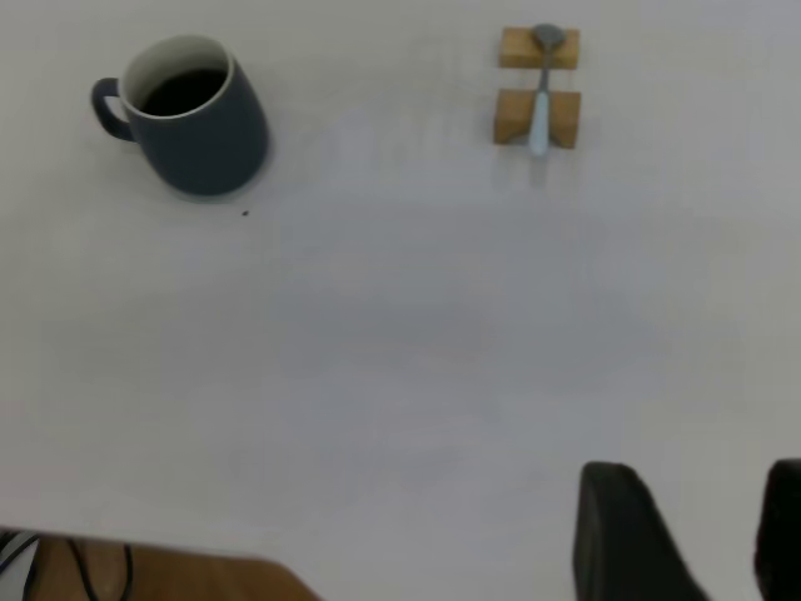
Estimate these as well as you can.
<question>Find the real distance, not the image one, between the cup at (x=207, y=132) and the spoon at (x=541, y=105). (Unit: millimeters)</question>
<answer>234</answer>
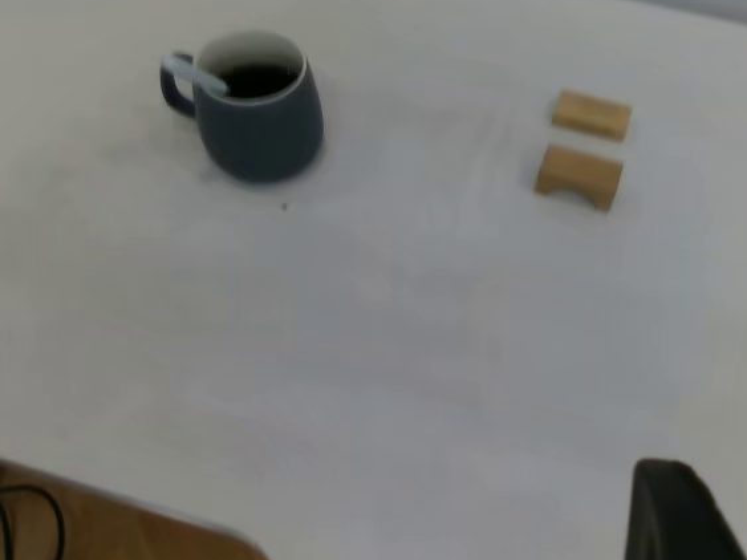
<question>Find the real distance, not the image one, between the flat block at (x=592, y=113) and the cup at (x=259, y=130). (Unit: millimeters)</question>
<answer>276</answer>
